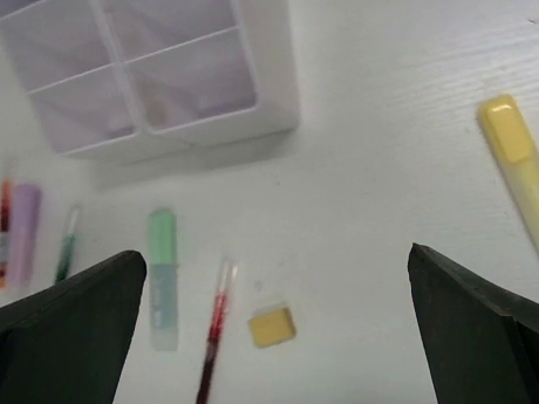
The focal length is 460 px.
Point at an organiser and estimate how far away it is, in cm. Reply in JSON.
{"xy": [161, 55], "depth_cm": 31.0}
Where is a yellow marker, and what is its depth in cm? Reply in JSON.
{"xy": [504, 125], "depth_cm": 29.5}
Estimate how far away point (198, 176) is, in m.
0.400
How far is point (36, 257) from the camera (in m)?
0.470
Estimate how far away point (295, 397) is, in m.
0.355
